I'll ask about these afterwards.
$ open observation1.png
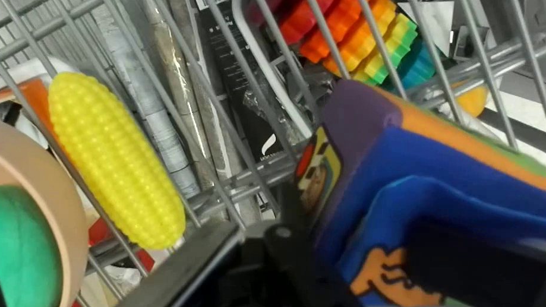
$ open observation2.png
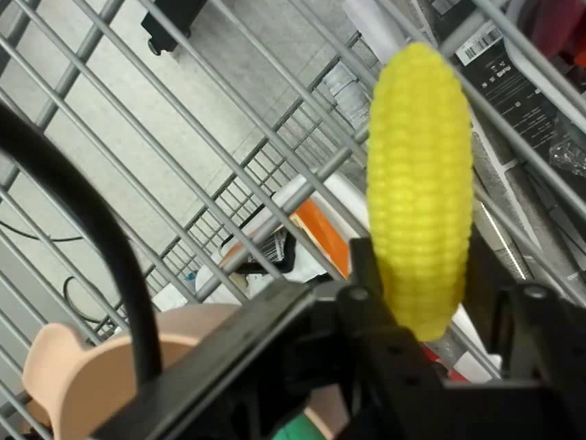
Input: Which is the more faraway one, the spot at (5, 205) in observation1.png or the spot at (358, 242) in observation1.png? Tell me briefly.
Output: The spot at (5, 205) in observation1.png, it's more distant.
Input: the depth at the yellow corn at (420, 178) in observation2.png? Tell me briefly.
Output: It's about 14 centimeters away.
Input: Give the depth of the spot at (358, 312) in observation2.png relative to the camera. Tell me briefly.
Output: It's 12 centimeters away.
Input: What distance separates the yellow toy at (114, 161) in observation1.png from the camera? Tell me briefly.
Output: Close to 19 centimeters.
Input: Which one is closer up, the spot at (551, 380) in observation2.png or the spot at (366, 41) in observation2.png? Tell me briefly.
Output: The spot at (551, 380) in observation2.png is closer.
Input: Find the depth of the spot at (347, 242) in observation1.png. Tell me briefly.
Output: Roughly 13 centimeters.
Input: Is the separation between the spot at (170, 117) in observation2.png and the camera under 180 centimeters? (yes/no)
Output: yes
